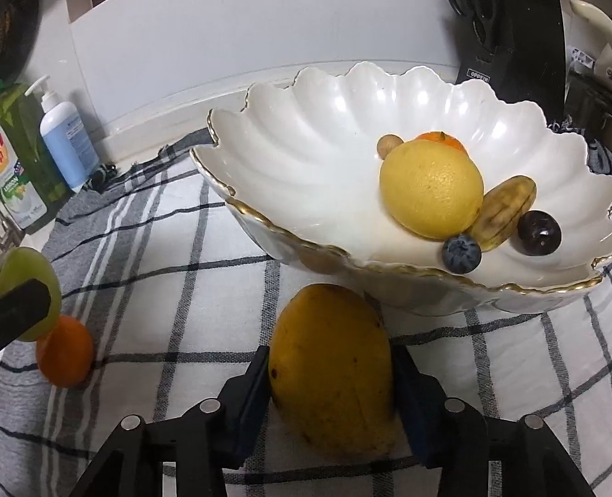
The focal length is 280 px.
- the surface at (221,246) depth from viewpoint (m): 0.183
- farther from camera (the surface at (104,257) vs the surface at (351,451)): surface at (104,257)
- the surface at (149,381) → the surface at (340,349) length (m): 0.109
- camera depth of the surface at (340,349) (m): 0.092
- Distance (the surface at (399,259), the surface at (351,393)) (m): 0.086
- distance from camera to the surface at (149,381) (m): 0.123
